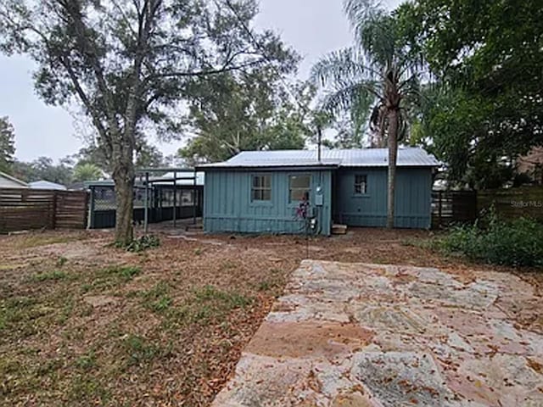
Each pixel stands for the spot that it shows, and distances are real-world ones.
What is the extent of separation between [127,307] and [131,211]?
5.01 m

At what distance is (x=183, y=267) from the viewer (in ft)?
18.5

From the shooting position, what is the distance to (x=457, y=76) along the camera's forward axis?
7.26 metres

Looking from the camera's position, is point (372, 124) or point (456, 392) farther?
point (372, 124)

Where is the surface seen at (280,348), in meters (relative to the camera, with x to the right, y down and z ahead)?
(0.07, 1.14, 2.63)

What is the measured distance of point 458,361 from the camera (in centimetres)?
243

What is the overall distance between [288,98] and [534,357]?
7.97m

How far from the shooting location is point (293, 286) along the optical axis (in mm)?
4422

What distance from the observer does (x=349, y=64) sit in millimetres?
9945

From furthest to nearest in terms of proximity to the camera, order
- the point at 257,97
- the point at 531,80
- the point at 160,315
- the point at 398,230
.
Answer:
the point at 398,230 → the point at 257,97 → the point at 531,80 → the point at 160,315

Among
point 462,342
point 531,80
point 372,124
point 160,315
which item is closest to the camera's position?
point 462,342

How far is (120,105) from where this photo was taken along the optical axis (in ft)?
29.8

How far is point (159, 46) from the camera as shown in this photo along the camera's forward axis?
8.27 m

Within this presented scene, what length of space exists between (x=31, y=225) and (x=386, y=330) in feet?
37.4

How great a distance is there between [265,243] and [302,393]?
637 cm

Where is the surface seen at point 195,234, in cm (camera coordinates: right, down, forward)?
(-235, 96, 1030)

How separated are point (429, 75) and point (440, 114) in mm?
2459

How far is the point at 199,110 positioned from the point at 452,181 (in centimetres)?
935

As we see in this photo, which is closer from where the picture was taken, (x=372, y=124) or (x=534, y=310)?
(x=534, y=310)

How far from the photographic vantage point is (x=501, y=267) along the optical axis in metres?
5.59

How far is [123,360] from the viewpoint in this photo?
2.47m

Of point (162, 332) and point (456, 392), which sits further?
point (162, 332)

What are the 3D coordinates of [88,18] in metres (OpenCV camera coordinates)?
(-4.26, -4.32, 7.76)
